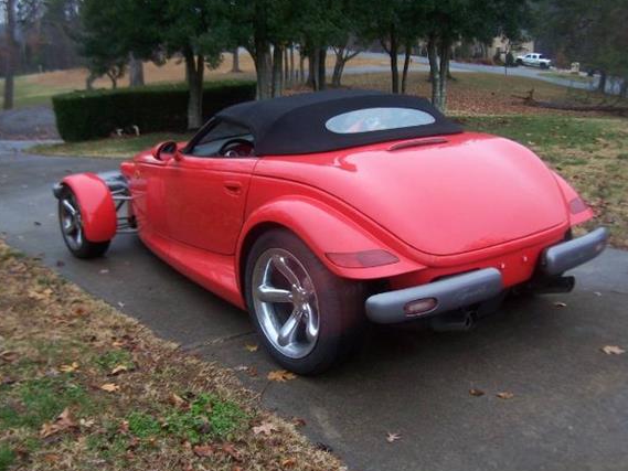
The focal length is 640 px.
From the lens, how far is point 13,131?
1086 inches

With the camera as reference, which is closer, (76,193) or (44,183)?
(76,193)

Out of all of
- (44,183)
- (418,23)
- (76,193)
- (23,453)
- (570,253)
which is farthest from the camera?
(418,23)

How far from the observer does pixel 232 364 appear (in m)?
3.64

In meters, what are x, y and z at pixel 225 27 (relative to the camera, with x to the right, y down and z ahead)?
(-1.96, -4.62, 14.22)

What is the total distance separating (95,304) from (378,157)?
94.2 inches

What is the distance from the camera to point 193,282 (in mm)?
5078

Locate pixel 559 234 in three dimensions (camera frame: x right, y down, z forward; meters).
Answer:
(1.34, -0.01, 3.50)

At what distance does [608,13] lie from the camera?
27.7 meters

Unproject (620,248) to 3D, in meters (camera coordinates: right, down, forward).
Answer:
(2.58, 0.11, 5.41)

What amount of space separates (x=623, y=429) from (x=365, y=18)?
15.6m

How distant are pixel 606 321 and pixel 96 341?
3.15 metres

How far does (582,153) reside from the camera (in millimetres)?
10284

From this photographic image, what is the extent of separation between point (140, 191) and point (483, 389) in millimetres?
3324

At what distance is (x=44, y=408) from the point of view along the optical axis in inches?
123

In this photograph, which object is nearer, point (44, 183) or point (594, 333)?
point (594, 333)

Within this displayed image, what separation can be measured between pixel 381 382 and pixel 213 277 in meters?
1.40

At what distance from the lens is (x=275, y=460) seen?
269 cm

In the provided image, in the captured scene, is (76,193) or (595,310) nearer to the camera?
(595,310)

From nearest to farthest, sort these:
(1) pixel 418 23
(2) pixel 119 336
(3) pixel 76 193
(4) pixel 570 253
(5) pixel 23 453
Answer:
(5) pixel 23 453, (4) pixel 570 253, (2) pixel 119 336, (3) pixel 76 193, (1) pixel 418 23

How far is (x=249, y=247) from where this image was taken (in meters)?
3.74

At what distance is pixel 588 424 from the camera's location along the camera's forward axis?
2.87 metres

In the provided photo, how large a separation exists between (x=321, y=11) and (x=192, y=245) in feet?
37.2
